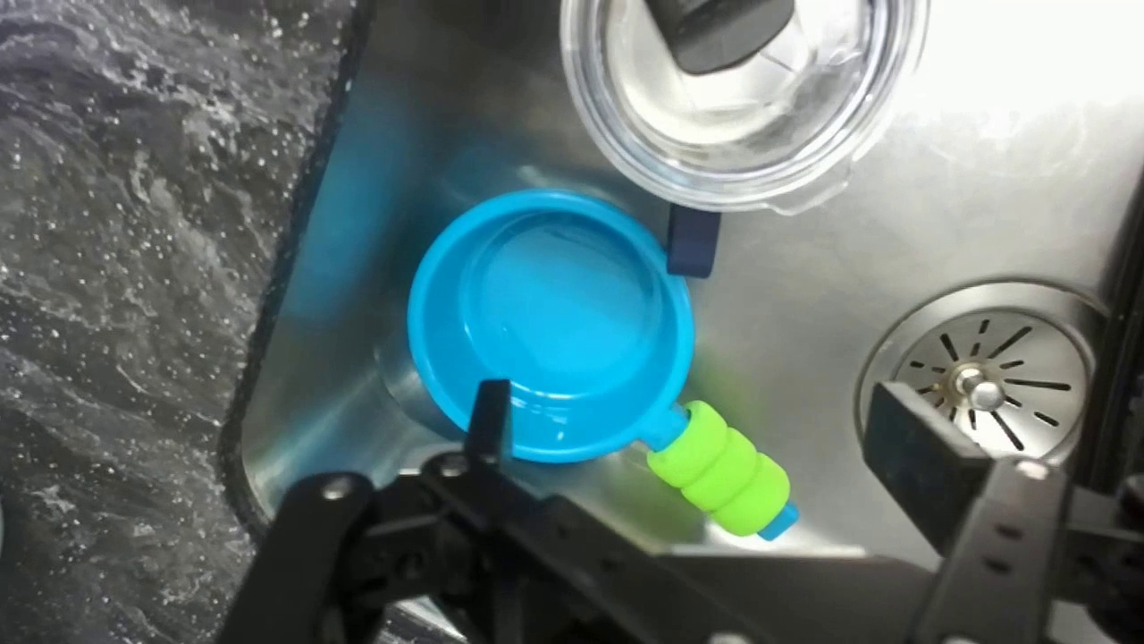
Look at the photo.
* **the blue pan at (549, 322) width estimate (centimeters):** 12
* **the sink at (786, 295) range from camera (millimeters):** 299
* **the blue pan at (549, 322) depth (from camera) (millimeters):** 313
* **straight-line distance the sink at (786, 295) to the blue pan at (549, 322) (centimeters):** 11
